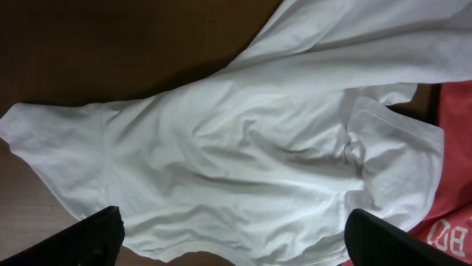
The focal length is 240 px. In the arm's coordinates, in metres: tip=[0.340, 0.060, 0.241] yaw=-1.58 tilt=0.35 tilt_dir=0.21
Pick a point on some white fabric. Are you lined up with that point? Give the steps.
White fabric: at (237, 162)
Where the gripper would land: (248, 141)
Error right in the image: about -0.017 m
Error up in the image: about -0.030 m
Image right, in the arm's axes = (cos(yaw), sin(yaw)) = (cos(-1.58), sin(-1.58)) = (-0.009, -1.000)
Image up, in the arm's axes = (-sin(yaw), cos(yaw)) = (1.000, -0.009)
Move = error right * image right + error up * image up = -0.017 * (-0.009, -1.000) + (-0.030) * (1.000, -0.009) = (-0.030, 0.017) m
New position = tip + move = (0.340, 0.060) + (-0.030, 0.017) = (0.310, 0.077) m
Length of the move = sqrt((-0.030)^2 + 0.017^2) = 0.034 m
Lined up (within 0.02 m)? 0.034 >= 0.02, so no
